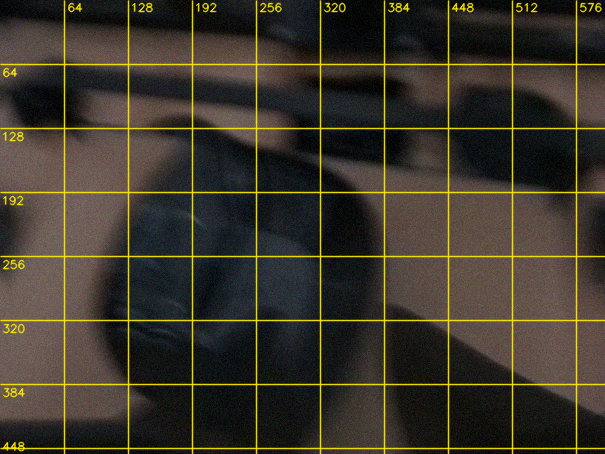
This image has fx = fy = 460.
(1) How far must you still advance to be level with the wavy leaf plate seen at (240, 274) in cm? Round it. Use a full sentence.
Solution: In the pointing direction, the distance still to close between the jaws and the wavy leaf plate seen at (240, 274) is 4 cm.
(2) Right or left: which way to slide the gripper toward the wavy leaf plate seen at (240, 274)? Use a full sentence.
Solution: Relative to my fingers, the wavy leaf plate seen at (240, 274) is on my left.
